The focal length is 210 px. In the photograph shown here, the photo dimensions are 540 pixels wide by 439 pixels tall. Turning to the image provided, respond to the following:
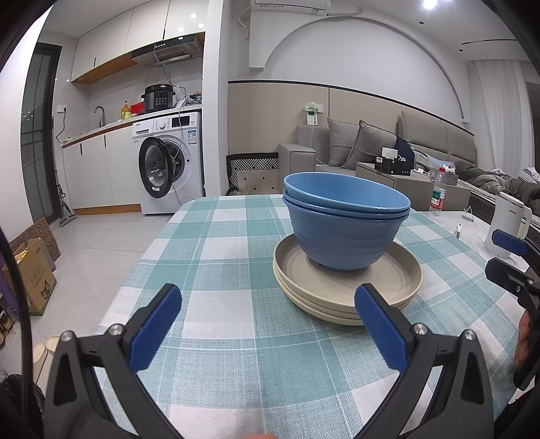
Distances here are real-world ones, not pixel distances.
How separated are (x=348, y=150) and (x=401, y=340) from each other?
1.94 metres

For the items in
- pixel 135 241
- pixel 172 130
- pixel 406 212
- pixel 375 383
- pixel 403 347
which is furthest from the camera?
pixel 172 130

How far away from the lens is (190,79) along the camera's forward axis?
1.69 meters

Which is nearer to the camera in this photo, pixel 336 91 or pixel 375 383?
pixel 375 383

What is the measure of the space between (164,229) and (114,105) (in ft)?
8.27

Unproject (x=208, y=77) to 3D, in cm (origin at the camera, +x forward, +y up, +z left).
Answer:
(126.3, 114.0, 46.5)

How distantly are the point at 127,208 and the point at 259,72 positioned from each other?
1934 mm

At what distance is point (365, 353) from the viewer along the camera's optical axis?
159 mm

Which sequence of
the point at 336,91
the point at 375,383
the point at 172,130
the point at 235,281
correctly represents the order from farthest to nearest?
the point at 336,91 → the point at 172,130 → the point at 235,281 → the point at 375,383

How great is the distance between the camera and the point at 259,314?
21.7 cm

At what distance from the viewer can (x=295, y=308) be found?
0.736ft

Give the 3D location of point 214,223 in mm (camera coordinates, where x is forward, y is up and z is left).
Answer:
(439, 2, 117)

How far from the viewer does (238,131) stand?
6.437 ft

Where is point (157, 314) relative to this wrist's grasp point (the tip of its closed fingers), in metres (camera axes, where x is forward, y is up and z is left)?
(-0.052, -0.006, 0.050)

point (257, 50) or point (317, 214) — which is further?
point (257, 50)

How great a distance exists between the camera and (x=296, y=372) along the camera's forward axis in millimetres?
149

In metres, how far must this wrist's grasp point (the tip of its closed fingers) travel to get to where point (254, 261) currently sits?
0.19

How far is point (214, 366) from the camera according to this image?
15.2 cm

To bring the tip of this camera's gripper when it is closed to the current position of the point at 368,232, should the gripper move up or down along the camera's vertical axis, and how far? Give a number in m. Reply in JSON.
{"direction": "up", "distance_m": 0.027}

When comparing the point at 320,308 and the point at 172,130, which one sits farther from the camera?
the point at 172,130

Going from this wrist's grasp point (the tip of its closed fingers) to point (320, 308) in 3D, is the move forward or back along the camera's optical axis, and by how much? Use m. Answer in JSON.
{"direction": "forward", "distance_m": 0.048}

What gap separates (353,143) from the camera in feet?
5.55

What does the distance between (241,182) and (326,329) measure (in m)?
2.08

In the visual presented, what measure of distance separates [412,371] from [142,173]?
6.030 feet

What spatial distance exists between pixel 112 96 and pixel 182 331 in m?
2.86

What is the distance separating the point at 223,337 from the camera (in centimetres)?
18.6

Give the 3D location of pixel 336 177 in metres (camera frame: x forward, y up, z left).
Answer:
(0.322, 0.077, -0.112)
